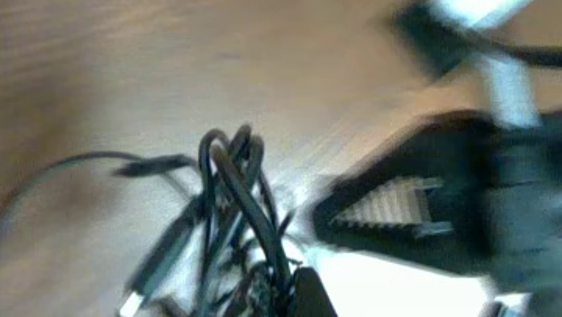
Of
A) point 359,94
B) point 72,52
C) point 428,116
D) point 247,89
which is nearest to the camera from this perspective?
point 72,52

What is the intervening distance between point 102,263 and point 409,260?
0.175 meters

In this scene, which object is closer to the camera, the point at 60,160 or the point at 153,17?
the point at 60,160

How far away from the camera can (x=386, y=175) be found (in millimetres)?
229

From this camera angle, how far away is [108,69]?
0.309 metres

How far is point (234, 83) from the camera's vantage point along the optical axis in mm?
382

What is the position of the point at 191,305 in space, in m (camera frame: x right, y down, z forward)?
(-0.058, 0.095, 0.340)

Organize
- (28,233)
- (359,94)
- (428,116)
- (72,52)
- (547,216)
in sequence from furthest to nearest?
1. (428,116)
2. (359,94)
3. (72,52)
4. (28,233)
5. (547,216)

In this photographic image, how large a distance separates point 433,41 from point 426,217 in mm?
78

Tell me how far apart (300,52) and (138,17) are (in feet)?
0.518

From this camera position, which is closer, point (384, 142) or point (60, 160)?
point (60, 160)

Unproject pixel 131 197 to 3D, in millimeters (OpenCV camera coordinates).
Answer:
(-91, 23, 315)

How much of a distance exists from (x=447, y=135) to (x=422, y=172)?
0.020m

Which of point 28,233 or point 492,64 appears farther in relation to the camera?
point 28,233

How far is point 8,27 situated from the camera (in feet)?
0.883

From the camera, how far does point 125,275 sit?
0.309 meters

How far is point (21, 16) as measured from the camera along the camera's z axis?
0.274 m

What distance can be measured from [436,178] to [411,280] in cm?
34.6

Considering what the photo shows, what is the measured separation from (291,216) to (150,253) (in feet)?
0.423

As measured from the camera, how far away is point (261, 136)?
39.8 centimetres

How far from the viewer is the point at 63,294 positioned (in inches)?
11.13

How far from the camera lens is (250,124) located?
1.283ft

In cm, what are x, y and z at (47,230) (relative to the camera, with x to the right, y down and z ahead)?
(-12.5, 3.8, 27.8)
